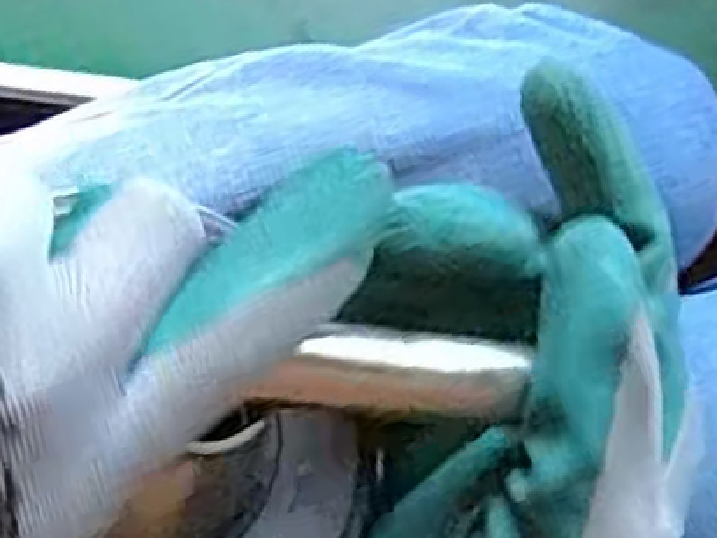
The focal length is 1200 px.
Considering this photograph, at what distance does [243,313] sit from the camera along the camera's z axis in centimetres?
21.5

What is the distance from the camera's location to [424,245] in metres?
0.261

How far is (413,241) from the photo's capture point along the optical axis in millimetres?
259

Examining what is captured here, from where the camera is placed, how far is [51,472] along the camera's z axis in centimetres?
19.3

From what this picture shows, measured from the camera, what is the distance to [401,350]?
0.251m

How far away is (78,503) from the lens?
20.1 centimetres

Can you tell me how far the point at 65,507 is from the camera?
0.199m

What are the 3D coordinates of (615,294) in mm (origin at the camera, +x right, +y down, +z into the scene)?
(53, 5, 250)

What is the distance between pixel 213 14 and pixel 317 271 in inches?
12.46

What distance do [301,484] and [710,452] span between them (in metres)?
0.123

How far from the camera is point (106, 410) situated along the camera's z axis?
19.8 centimetres

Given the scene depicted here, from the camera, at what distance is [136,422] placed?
8.09 inches

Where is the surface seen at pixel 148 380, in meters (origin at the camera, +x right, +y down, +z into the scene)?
(-0.036, 0.019, 0.206)

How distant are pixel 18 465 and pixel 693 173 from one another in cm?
25.5

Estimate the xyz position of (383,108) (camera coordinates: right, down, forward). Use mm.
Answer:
(8, -50, 367)
